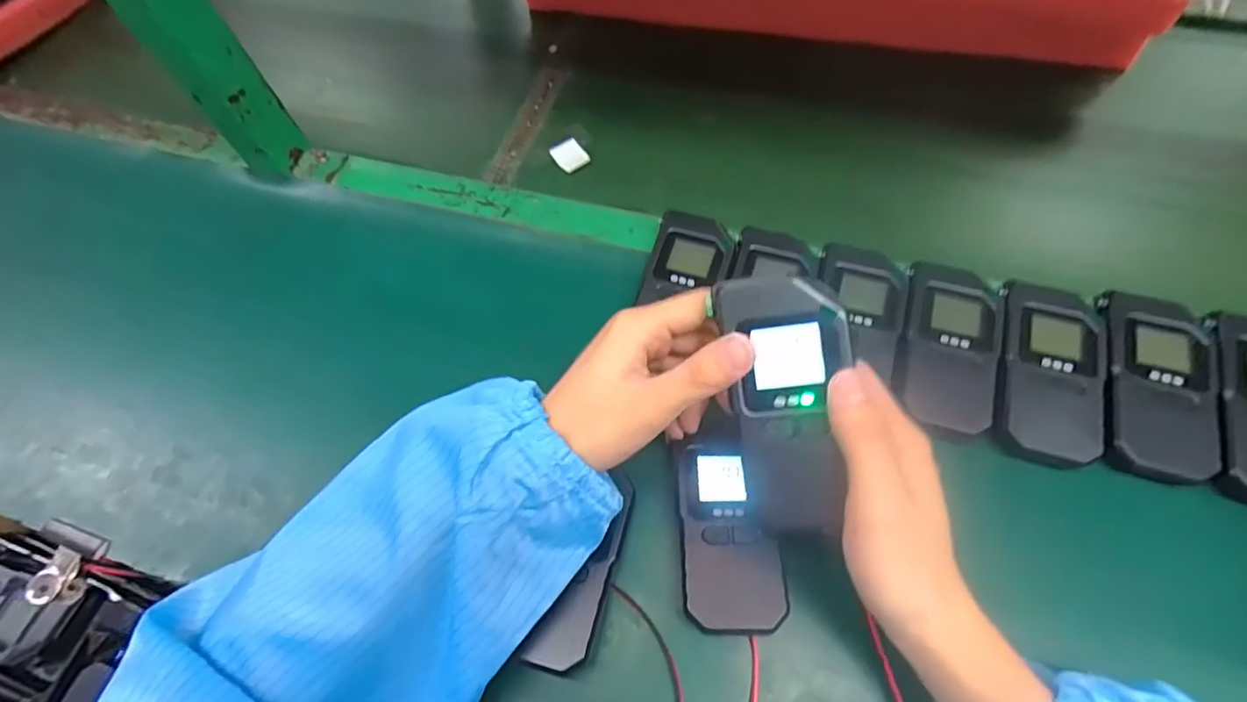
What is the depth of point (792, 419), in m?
0.252
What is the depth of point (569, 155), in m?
0.487
